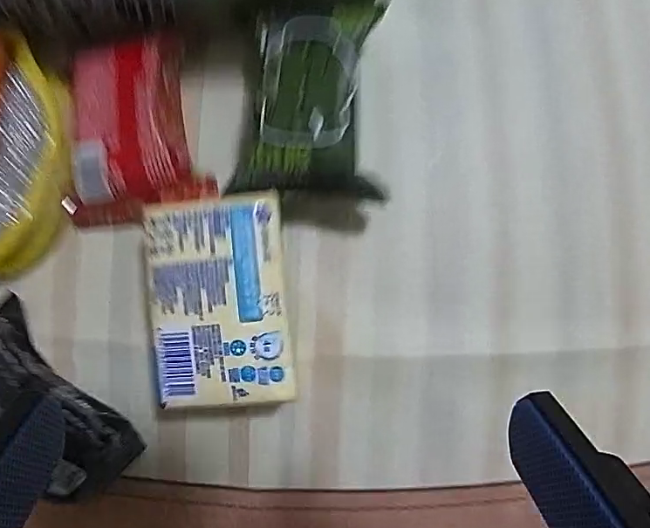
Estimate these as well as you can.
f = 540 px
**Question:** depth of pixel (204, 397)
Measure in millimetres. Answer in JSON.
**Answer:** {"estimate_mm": 277}

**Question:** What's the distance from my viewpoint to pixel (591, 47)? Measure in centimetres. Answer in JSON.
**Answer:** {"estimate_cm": 35.3}

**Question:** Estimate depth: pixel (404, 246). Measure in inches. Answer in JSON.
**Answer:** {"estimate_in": 12.8}

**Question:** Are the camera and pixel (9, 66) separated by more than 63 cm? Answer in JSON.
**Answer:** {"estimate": false}

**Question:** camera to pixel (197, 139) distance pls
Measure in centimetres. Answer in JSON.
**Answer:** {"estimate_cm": 32.1}

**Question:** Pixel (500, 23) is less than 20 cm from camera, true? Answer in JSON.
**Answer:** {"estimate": false}

